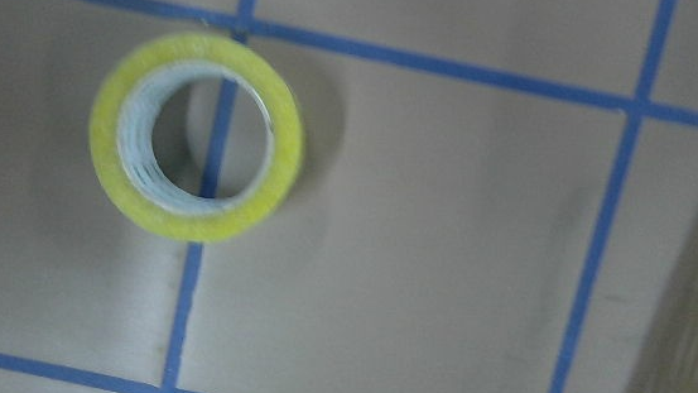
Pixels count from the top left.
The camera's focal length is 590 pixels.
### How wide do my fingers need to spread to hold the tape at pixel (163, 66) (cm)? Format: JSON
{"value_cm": 11.1}

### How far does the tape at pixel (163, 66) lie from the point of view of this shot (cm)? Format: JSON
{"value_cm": 30.2}

